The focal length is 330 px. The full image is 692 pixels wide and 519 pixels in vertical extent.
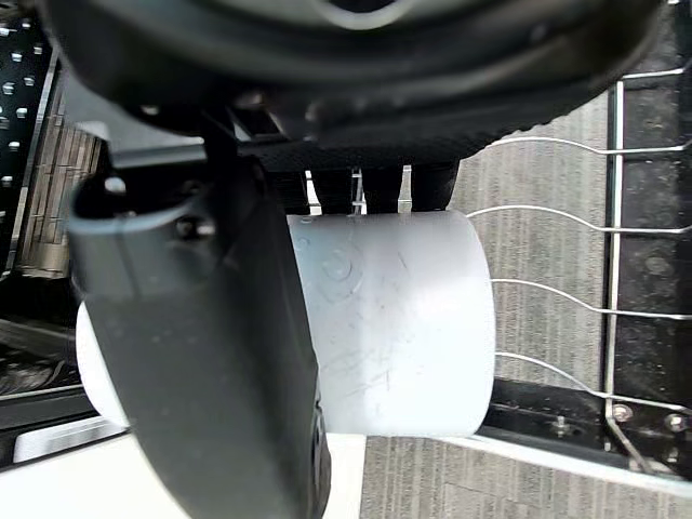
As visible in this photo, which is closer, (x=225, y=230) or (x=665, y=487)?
(x=225, y=230)

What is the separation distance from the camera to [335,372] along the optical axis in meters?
0.08

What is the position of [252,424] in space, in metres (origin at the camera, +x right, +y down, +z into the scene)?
(-0.016, 0.025, 0.051)

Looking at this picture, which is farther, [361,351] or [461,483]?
[461,483]

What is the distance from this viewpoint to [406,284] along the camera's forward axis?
0.09 meters

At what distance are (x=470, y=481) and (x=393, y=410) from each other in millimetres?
640

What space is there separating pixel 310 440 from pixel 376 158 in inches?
2.58

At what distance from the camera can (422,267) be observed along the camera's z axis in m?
0.09

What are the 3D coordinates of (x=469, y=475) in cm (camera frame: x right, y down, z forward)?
(20.8, 38.0, 58.2)

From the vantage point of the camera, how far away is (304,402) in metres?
0.07

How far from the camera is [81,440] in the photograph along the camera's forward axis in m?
0.20

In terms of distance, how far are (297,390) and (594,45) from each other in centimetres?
7.0

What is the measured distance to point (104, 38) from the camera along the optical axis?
0.04 m

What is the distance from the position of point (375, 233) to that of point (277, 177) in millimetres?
39

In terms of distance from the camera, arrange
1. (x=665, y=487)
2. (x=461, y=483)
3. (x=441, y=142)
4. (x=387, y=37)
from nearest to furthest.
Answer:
(x=387, y=37) → (x=441, y=142) → (x=665, y=487) → (x=461, y=483)

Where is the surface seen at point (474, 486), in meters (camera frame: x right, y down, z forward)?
(0.213, 0.395, 0.576)

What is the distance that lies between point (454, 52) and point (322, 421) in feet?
0.26

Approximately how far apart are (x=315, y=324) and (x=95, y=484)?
228mm

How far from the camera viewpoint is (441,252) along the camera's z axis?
0.304 ft

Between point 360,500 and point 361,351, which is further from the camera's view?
point 360,500

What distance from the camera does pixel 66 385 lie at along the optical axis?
0.638ft

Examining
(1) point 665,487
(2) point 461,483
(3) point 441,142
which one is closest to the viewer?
(3) point 441,142

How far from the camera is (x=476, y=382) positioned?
8.4cm
